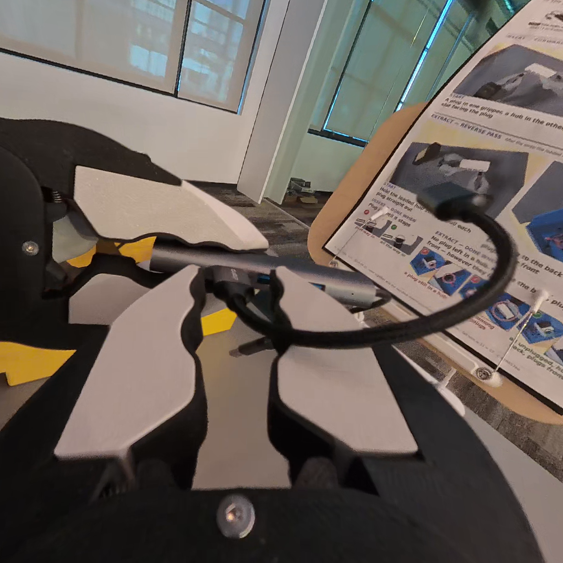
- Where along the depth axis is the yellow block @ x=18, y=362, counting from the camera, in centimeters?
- About 26.6 centimeters.
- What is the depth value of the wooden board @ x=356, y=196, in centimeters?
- I'd estimate 45.3 centimeters.
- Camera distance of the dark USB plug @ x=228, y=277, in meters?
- 0.140 meters.
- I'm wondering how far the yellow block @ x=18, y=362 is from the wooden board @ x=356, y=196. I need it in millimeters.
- roughly 424 millimeters
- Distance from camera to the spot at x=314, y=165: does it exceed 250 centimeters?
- yes
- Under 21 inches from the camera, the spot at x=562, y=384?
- yes
